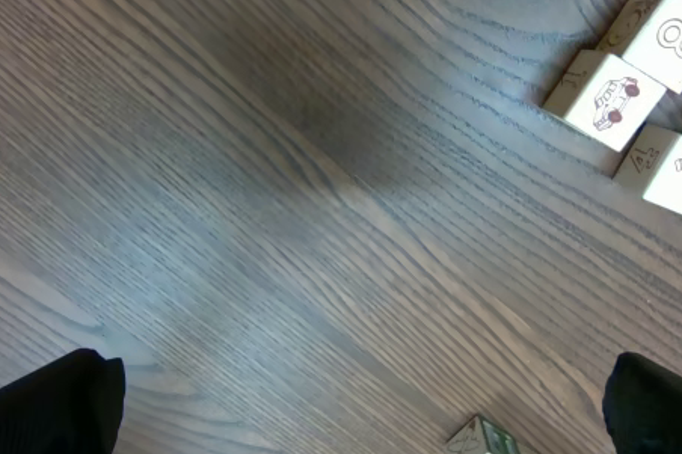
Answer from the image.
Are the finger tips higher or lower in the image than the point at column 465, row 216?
Lower
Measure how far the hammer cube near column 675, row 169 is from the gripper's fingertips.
About 187 mm
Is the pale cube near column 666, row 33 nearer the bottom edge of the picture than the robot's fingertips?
No
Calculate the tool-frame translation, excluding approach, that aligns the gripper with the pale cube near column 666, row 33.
125 mm to the right; 49 mm up
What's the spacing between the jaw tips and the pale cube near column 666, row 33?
About 186 mm
